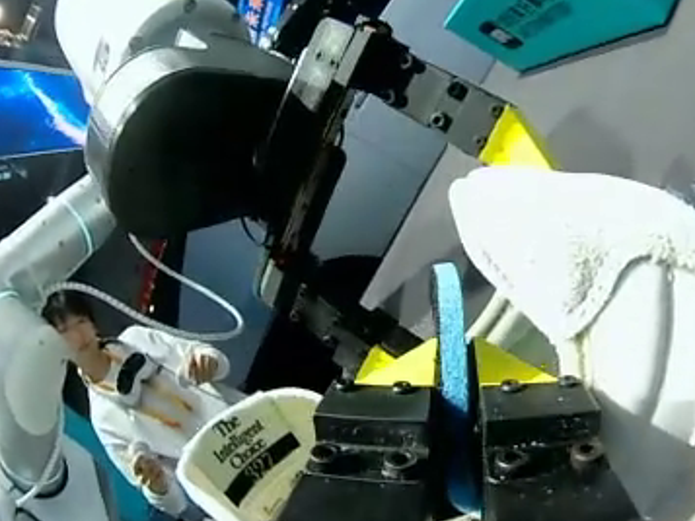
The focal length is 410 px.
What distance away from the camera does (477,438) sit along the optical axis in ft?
0.28

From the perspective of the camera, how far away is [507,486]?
0.07 metres

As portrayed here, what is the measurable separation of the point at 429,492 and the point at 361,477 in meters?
0.01

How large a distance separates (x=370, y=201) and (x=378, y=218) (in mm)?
122

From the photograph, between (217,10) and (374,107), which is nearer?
(217,10)

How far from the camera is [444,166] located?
763 mm

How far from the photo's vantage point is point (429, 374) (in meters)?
0.10

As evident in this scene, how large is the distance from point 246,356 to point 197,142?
2.90 meters

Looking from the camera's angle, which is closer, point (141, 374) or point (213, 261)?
point (141, 374)

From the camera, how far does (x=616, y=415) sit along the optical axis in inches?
2.90

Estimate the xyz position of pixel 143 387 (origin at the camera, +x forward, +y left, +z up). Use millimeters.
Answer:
(1139, 655, -408)

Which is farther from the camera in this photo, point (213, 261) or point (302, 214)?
point (213, 261)

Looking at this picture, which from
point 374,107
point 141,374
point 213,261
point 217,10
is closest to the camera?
point 217,10

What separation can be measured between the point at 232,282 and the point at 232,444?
2.71 m

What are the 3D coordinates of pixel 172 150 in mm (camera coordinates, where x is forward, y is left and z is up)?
(130, 62, 34)

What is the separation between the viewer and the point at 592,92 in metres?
0.29

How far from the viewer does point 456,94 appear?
0.12 meters

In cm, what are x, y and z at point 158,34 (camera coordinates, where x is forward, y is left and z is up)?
(17.2, 10.4, 10.6)

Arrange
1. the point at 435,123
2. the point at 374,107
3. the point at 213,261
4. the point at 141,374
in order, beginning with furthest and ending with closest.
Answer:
the point at 213,261 → the point at 374,107 → the point at 141,374 → the point at 435,123

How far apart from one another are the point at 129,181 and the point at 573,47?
1.396 ft

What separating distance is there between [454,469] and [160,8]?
225 millimetres

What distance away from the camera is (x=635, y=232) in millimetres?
69

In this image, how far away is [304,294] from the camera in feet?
0.63
